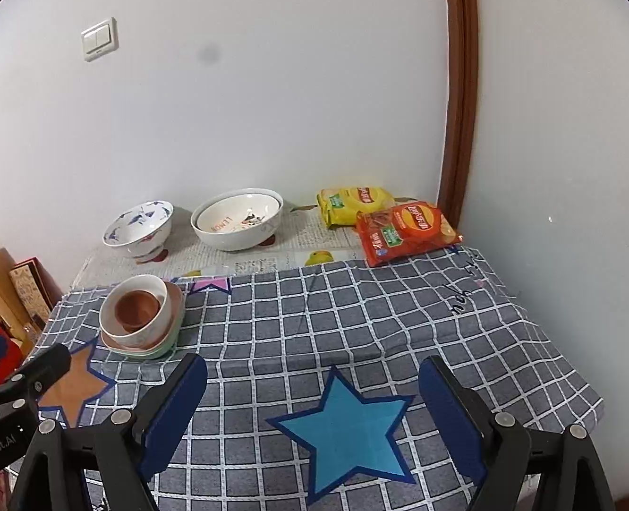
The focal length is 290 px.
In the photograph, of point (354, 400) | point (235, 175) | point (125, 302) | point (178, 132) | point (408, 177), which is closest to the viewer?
point (354, 400)

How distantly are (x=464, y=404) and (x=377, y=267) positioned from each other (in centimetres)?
44.1

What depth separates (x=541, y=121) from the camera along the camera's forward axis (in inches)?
14.67

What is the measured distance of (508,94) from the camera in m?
0.434

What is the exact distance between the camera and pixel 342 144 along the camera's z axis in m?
0.644

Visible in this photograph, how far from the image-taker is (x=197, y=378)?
0.099m

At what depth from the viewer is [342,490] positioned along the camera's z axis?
22.7cm

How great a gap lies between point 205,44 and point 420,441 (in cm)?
76.4

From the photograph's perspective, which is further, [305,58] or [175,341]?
[305,58]

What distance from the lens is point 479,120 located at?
556mm

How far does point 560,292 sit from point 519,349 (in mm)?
187

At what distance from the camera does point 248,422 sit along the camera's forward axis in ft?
0.968

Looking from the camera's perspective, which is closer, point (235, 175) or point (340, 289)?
point (340, 289)

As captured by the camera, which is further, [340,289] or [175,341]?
[340,289]

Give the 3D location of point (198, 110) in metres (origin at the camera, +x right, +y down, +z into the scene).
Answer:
(-0.250, -0.320, 0.544)

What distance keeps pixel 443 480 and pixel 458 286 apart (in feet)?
1.025

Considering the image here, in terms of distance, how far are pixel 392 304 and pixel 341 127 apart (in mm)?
418

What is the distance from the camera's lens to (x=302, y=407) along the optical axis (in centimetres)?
31.1

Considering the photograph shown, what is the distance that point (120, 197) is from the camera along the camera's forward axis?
0.609m

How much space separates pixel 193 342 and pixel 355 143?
0.541 meters

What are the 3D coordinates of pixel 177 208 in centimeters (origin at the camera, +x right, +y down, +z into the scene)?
(-33.7, -12.2, 66.0)

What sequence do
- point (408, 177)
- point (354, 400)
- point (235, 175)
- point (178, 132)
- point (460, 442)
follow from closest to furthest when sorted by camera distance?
1. point (460, 442)
2. point (354, 400)
3. point (178, 132)
4. point (235, 175)
5. point (408, 177)

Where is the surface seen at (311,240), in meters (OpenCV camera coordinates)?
(-0.005, -0.031, 0.590)
